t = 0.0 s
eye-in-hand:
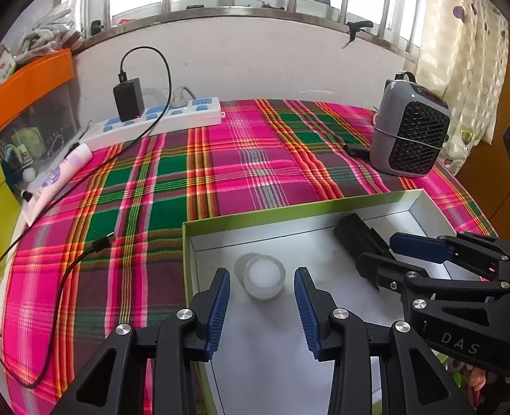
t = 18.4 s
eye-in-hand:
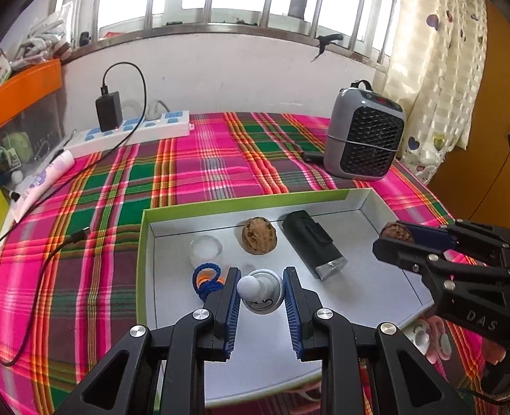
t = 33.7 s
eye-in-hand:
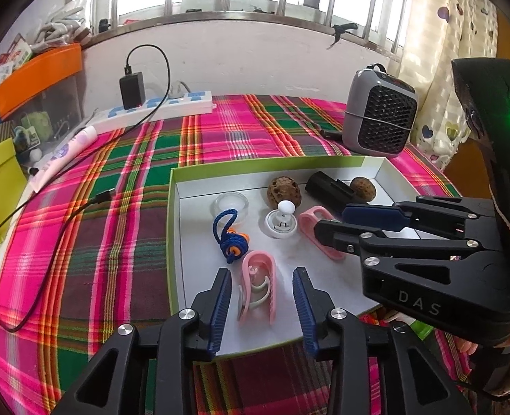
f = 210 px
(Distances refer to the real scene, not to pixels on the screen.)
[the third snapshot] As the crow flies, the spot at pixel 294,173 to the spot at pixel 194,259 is 12.3 cm.
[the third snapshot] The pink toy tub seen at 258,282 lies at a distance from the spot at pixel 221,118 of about 29.1 cm.
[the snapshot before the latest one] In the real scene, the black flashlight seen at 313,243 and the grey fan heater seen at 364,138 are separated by 16.8 cm, point to point.
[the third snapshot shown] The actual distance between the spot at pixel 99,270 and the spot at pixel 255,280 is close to 12.9 cm.
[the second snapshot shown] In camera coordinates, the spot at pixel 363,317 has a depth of 14.1 cm.
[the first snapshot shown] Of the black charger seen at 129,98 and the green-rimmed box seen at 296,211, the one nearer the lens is the green-rimmed box.
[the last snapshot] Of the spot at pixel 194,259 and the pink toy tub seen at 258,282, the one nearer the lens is the pink toy tub seen at 258,282.
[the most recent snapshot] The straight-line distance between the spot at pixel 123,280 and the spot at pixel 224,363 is 9.5 cm.
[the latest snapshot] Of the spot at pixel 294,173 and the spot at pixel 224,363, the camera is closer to the spot at pixel 224,363.
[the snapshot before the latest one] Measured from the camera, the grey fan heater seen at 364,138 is 23.7 cm away.
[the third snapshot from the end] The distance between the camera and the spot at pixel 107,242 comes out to 15.3 cm.
